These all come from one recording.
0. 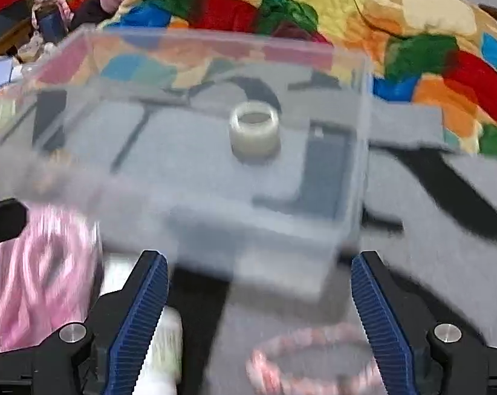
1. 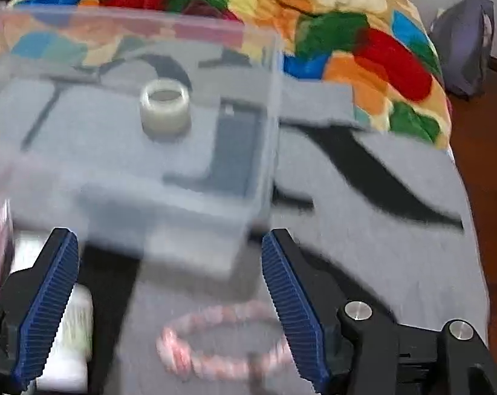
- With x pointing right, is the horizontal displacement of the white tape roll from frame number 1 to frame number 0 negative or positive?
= positive
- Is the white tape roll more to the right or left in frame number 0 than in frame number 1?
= right
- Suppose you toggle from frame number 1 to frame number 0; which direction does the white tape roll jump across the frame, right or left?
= right
